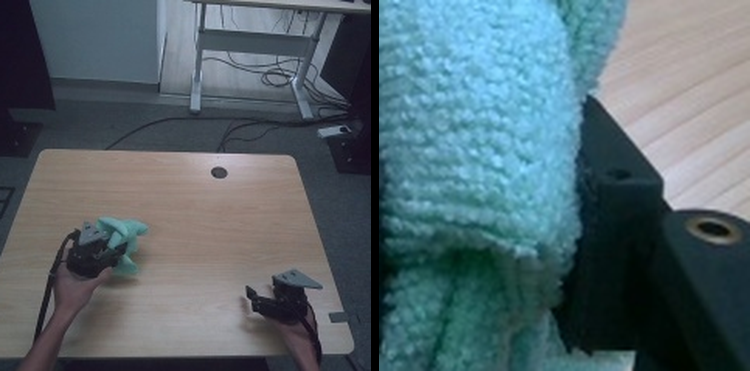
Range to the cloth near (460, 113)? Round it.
8 cm.
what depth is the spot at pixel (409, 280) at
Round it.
8 cm.
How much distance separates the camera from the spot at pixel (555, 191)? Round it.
8 cm.
